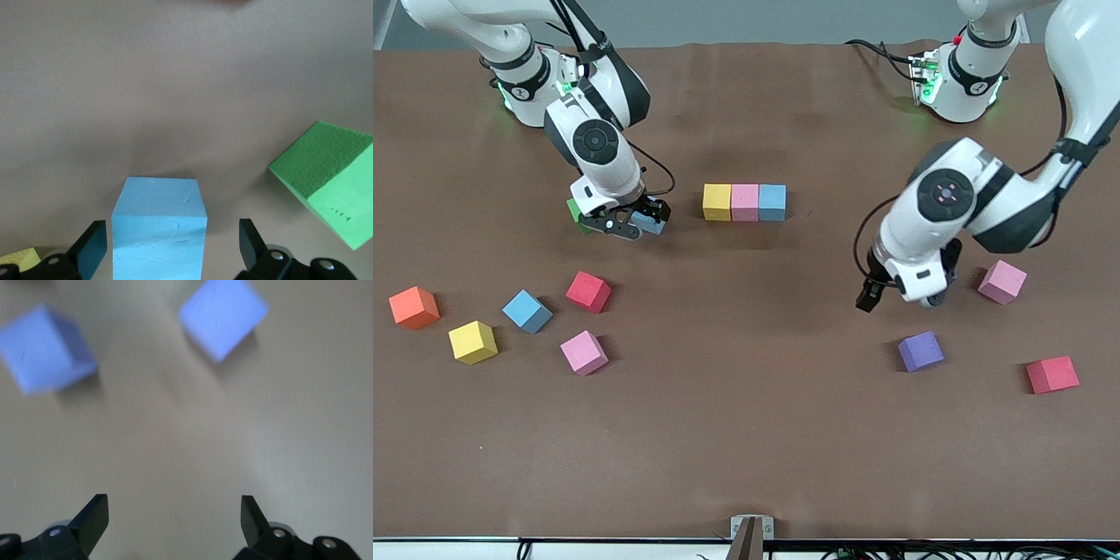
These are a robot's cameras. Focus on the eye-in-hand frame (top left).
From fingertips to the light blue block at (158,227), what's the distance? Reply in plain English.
The Euclidean distance from the gripper fingertips to the light blue block at (158,227) is 2.3 centimetres.
